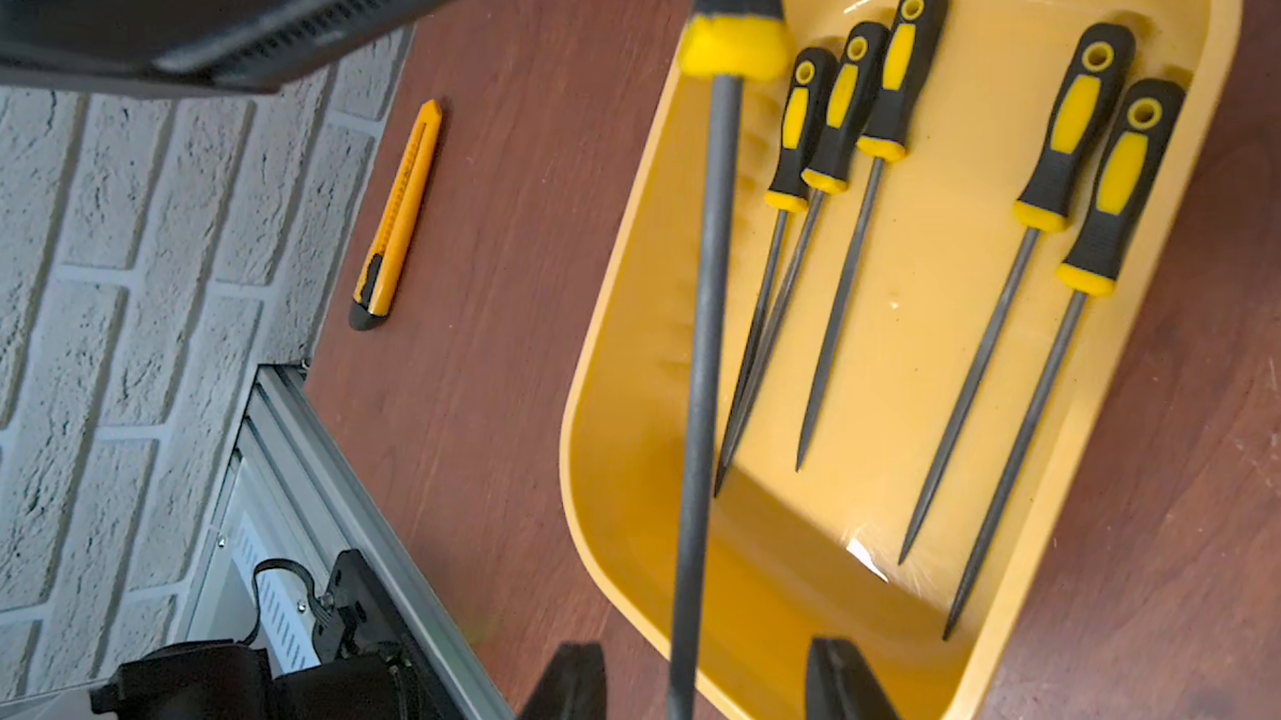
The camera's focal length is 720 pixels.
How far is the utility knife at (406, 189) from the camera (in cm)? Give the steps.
Real size ≈ 15.3 cm
Opposite edges: (363, 329), (435, 99)
Apparent size = √((435 - 363)² + (329 - 99)²) = 241 px
Depth = focal length · real size / apparent size = 720 · 15.3 / 241 = 45.7 cm
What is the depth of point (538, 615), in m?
0.366
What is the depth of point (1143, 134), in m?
0.210
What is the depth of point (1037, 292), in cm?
23.5
